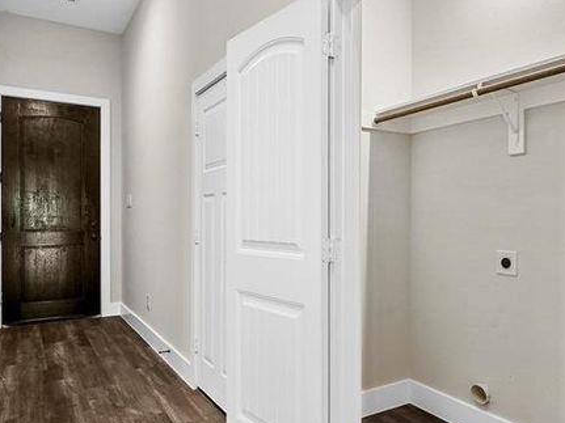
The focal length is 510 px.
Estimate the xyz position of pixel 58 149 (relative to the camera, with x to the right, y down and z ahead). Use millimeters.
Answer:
(-2274, -638, 5845)

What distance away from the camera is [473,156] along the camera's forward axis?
101 inches

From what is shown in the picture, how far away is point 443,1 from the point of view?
9.12 feet

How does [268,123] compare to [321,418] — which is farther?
[268,123]

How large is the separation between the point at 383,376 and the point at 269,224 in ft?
4.47

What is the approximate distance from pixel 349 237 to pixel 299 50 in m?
0.77

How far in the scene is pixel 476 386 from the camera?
8.21 ft

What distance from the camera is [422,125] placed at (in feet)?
9.46

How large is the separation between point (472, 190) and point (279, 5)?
1.32 m

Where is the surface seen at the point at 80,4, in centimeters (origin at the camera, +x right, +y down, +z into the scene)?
(-189, -201, 542)

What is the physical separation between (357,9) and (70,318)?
16.2ft

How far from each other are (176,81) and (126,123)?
1923 millimetres

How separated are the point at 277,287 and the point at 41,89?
15.2 feet

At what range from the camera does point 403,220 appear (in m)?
3.01

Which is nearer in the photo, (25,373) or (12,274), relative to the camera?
(25,373)

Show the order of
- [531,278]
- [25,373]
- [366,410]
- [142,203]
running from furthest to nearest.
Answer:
[142,203] > [25,373] > [366,410] > [531,278]

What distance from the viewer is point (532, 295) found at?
2.21 metres

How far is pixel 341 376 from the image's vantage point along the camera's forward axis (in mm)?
1876

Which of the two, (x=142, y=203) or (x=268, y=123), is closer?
(x=268, y=123)

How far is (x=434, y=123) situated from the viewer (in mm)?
2793

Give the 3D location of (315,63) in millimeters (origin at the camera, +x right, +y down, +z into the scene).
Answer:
(137, -551, 1918)

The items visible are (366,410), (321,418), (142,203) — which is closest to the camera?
(321,418)

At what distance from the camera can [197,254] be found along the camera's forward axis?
137 inches
